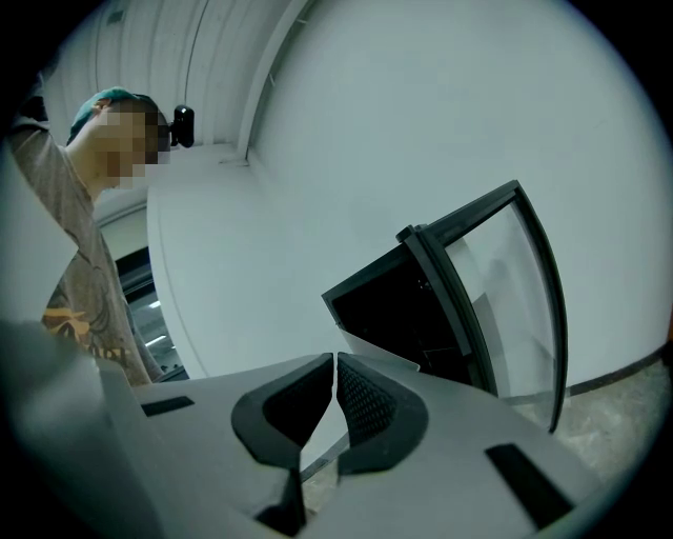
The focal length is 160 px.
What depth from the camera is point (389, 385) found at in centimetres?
6.2

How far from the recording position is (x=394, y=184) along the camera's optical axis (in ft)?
2.10

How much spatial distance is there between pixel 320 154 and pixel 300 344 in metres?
1.21

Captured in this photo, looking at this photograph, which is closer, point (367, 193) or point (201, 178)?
point (367, 193)

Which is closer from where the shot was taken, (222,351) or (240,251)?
(222,351)

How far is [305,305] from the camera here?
1.11 metres

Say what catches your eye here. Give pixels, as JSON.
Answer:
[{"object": "open door", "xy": [504, 284]}]

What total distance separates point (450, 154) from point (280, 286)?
117.4cm

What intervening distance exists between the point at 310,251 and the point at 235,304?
613 mm

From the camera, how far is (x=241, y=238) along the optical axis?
105.8 cm

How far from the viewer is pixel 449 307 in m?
0.21

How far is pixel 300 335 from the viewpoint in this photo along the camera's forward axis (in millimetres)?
1009

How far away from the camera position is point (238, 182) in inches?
47.88

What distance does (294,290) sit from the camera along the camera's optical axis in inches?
43.89

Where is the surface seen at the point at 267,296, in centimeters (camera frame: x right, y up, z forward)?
(-45.9, -16.4, 100.4)

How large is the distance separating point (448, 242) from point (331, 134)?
92.5 cm

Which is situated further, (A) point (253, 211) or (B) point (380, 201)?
(A) point (253, 211)

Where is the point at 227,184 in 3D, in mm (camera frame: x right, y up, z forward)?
(-972, 776, 1153)
